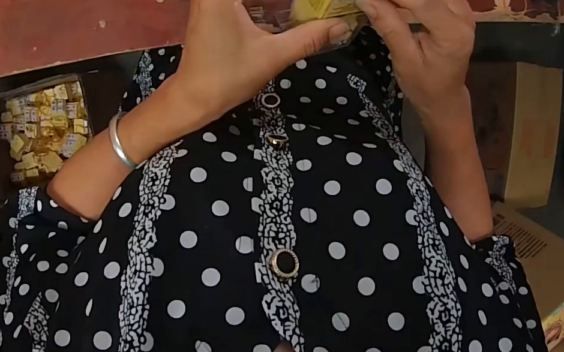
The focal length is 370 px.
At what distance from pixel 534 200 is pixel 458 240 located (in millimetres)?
960

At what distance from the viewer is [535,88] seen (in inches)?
33.39

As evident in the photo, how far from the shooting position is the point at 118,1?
0.338 meters

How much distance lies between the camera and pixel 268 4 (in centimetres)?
27.3

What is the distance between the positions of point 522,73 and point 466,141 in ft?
2.492

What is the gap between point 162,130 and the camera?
0.266 meters

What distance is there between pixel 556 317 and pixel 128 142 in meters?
1.022

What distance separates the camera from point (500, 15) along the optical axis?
0.405 meters

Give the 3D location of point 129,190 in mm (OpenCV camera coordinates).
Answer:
(-103, 12, 238)

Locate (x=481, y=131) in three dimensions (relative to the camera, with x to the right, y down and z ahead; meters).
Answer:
(0.579, -0.107, 0.961)

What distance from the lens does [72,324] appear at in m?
0.183

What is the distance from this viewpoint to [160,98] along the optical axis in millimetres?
263

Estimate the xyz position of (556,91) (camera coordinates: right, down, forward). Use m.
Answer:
(0.818, -0.207, 0.854)

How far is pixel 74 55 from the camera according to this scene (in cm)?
34.5

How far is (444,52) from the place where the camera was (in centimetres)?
21.9
